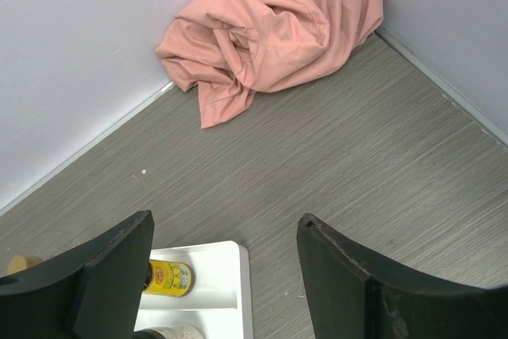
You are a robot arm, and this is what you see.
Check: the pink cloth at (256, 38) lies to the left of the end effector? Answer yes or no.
No

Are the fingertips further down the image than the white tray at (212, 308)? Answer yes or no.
No

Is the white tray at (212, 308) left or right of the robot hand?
Left

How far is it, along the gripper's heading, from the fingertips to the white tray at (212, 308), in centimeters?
5.5 cm

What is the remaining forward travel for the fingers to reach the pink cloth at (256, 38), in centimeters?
33.9 cm

